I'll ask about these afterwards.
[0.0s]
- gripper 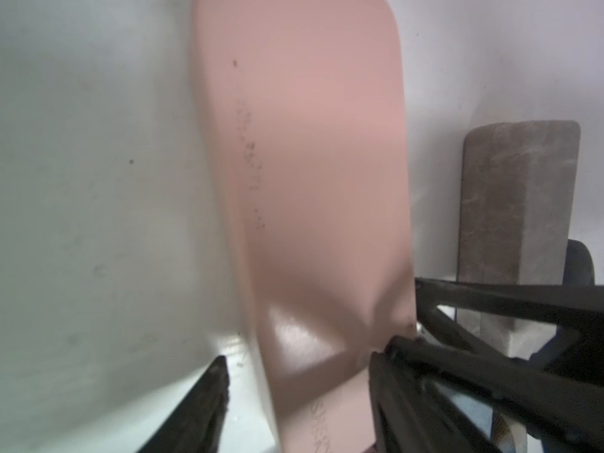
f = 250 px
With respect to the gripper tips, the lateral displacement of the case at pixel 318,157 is 0.4 cm to the right.
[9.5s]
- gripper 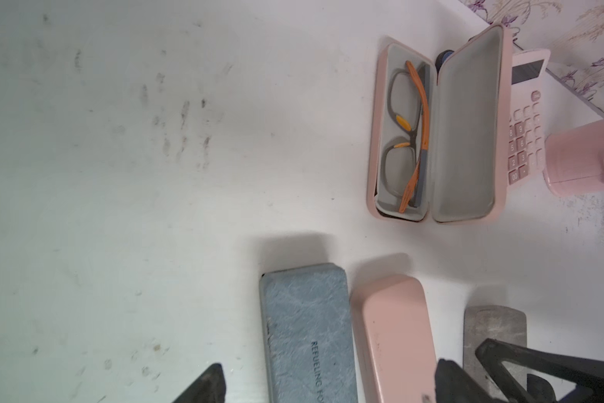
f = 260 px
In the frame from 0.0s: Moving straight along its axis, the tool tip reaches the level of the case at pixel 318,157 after 1.6 cm.
